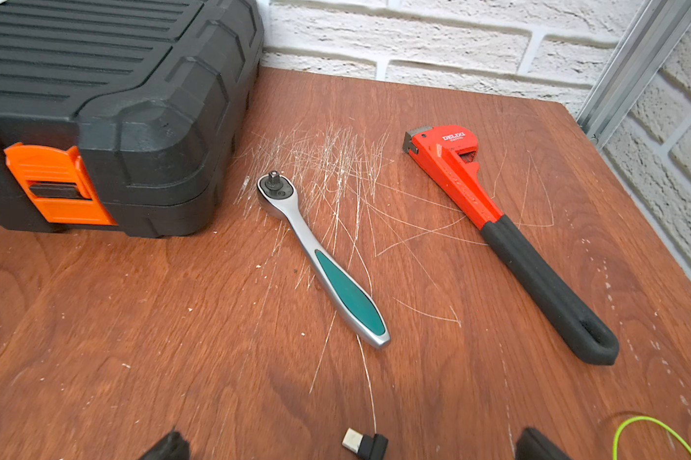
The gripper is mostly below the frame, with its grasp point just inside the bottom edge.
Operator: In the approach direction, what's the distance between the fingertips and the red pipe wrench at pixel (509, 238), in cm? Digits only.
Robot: 15.8
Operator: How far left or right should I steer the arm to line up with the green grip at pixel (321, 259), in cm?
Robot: 2.2 to the left
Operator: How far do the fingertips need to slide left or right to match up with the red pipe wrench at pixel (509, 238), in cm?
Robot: 11.1 to the right
